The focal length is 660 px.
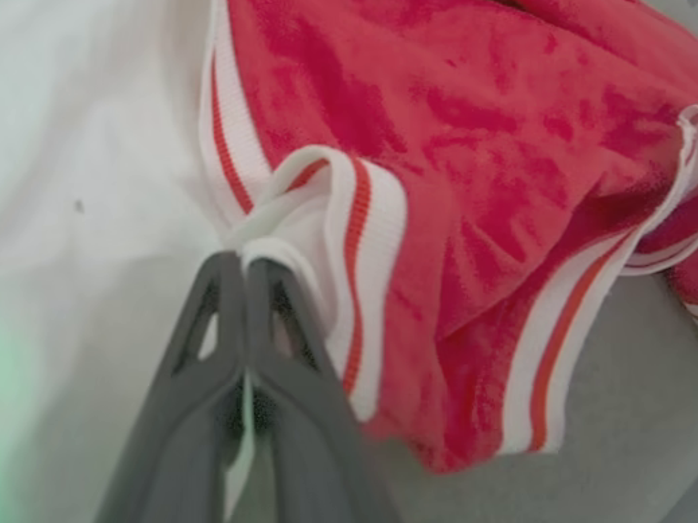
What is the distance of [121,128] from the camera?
0.372 feet

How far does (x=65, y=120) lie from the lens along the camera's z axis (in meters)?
0.11

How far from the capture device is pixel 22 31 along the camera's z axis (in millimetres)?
106

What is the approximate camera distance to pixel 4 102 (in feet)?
0.33

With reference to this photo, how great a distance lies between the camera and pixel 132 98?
11.7 centimetres

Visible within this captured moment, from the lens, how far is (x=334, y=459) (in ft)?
0.23
